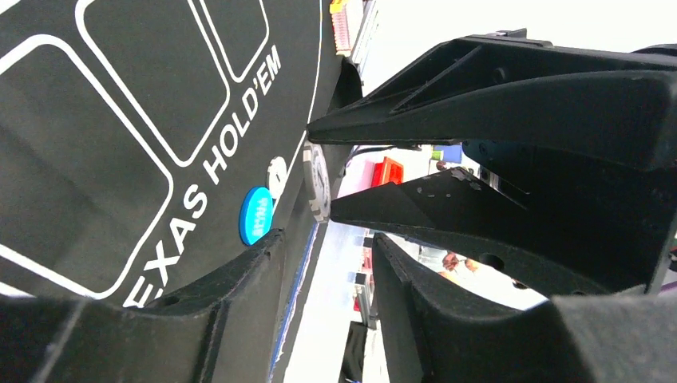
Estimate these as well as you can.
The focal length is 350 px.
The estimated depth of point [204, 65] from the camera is 206 mm.
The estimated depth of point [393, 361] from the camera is 95 mm.
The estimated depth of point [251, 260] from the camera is 104 mm.
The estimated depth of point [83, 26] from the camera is 132 mm.
